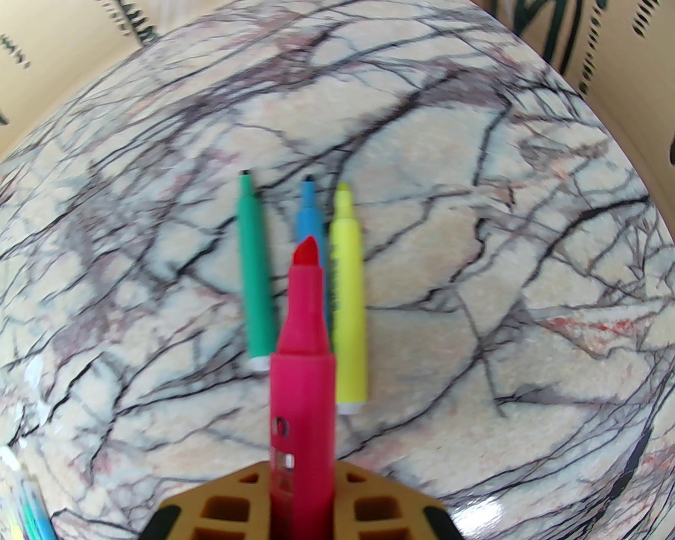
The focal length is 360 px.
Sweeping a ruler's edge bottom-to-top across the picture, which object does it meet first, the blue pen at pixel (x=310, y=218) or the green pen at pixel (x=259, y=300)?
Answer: the green pen
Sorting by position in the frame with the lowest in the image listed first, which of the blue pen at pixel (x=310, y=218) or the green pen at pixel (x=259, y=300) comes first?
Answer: the green pen
